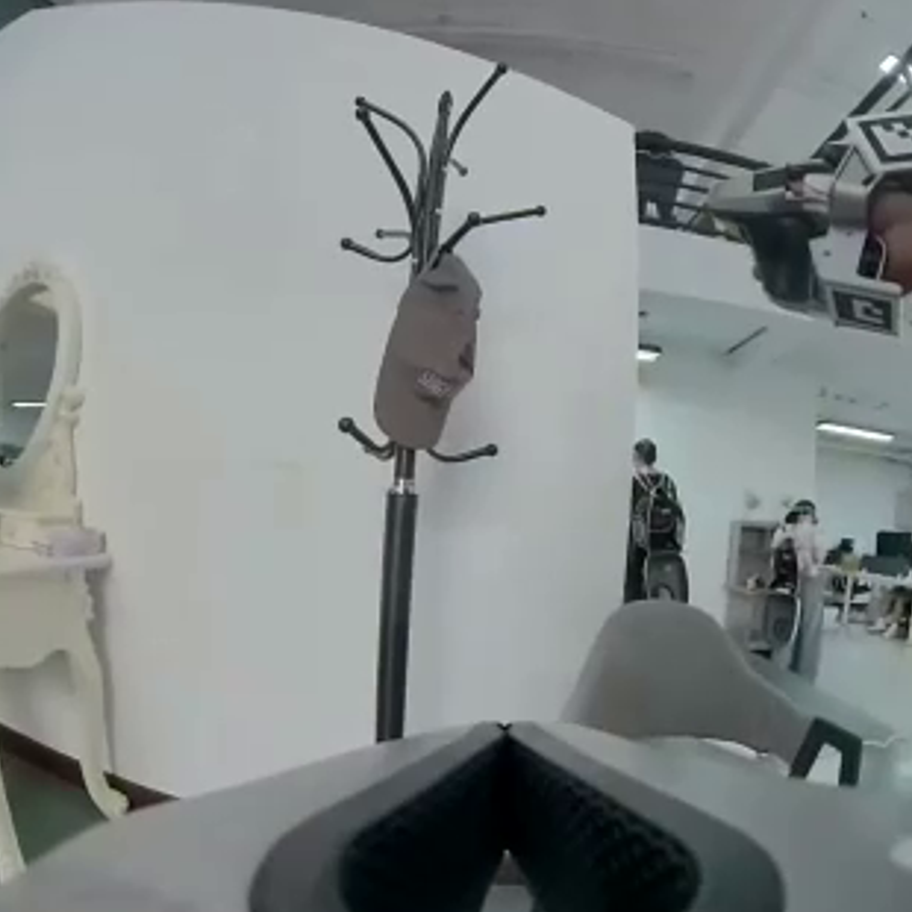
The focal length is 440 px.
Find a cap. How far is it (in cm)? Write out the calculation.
Location: (425, 369)
Edges: (404, 446), (458, 259)
Span in the image = sqrt((458 - 404)**2 + (446 - 259)**2) = 195 px
Real span ~ 27.1 cm
Distance = focal length * real span / span in the image = 440 * 27.1 / 195 = 61.1 cm
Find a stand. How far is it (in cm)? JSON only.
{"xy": [425, 248], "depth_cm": 64.7}
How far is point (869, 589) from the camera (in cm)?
400.7
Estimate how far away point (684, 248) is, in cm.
267.7
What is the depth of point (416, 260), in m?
0.650
